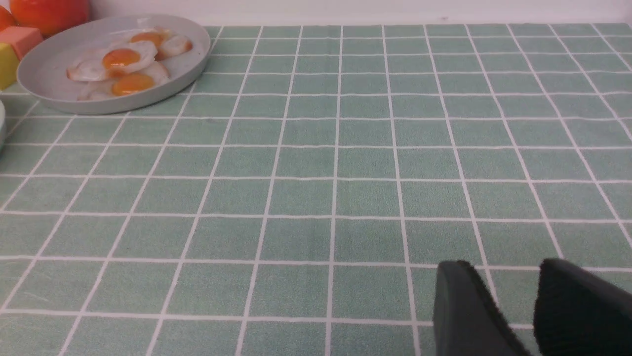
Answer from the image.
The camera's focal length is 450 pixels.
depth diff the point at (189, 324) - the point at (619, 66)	-193 mm.
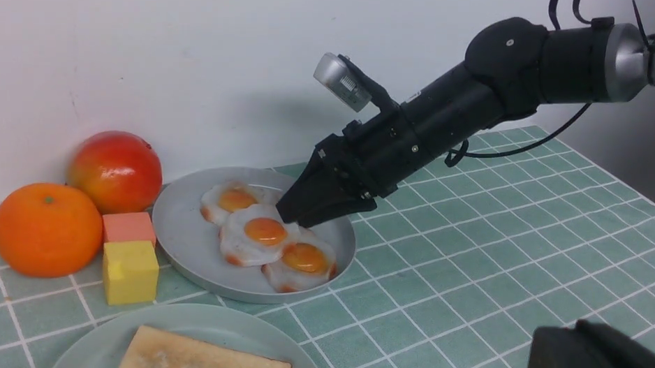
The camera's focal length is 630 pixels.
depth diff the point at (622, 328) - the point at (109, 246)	120 mm.
